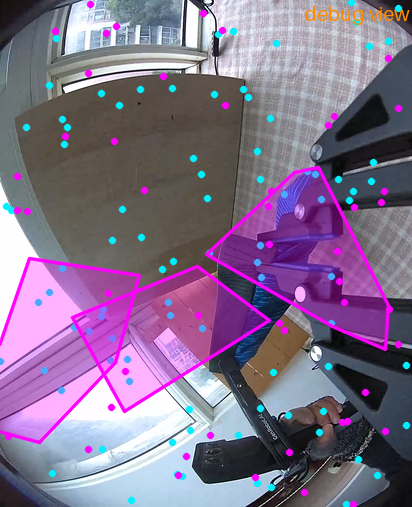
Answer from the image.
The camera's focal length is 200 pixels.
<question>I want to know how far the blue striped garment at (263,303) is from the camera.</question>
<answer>15.3 cm.</answer>
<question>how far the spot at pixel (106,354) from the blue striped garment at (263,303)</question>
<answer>67.5 cm.</answer>
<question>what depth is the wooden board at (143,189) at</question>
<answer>32.3 cm.</answer>
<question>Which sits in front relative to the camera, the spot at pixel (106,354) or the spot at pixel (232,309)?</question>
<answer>The spot at pixel (232,309).</answer>
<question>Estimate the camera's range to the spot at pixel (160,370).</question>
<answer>53.4 cm.</answer>
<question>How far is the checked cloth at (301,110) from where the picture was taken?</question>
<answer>24.7 cm.</answer>
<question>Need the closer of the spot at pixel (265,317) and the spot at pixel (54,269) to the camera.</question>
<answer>The spot at pixel (265,317).</answer>
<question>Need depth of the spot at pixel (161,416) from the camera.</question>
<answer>46.2 cm.</answer>
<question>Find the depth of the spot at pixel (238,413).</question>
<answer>44.1 cm.</answer>
